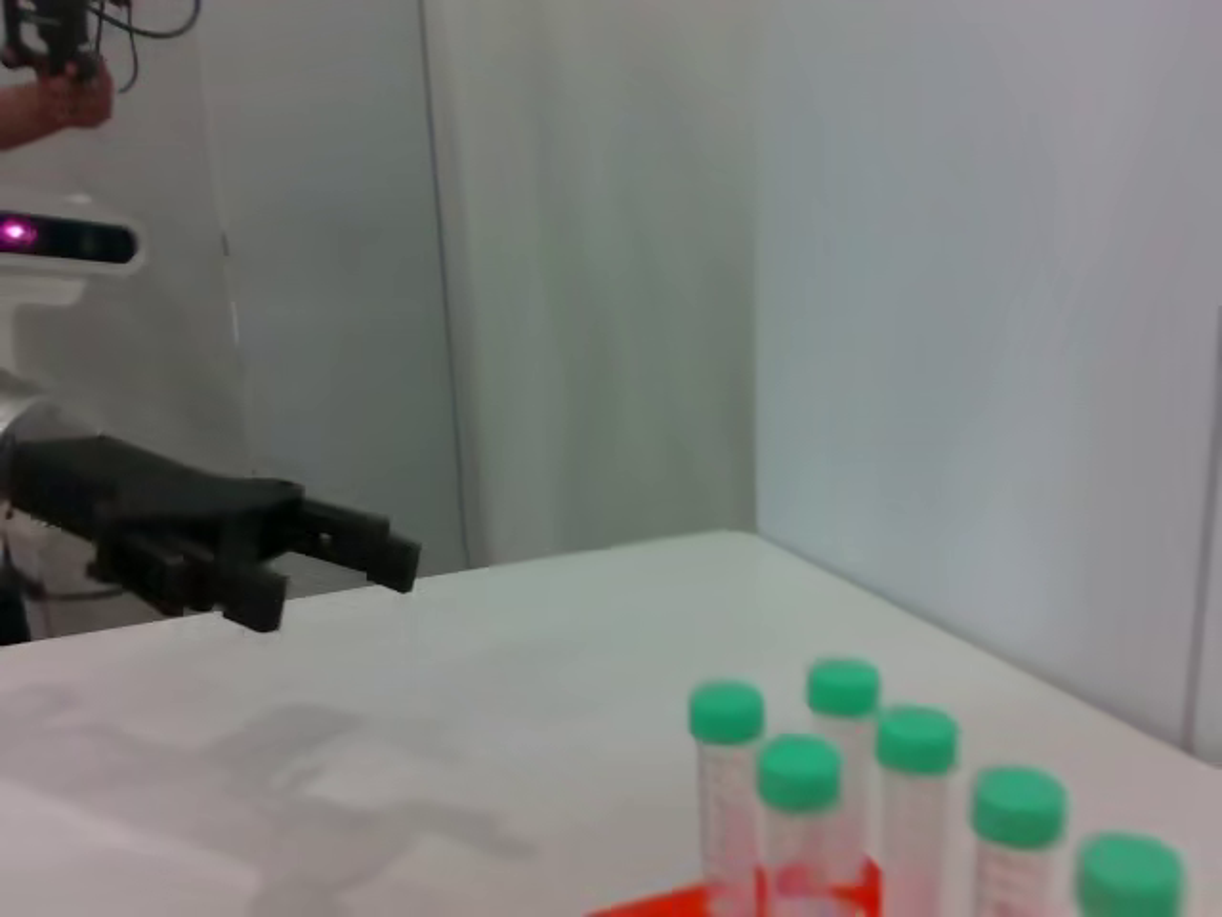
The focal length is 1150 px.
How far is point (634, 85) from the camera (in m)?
1.210
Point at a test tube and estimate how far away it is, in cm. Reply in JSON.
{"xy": [919, 736], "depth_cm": 32.3}
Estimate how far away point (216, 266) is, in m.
1.984
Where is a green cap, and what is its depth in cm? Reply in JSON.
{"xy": [795, 765], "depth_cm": 30.6}
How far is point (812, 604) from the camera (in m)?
0.794
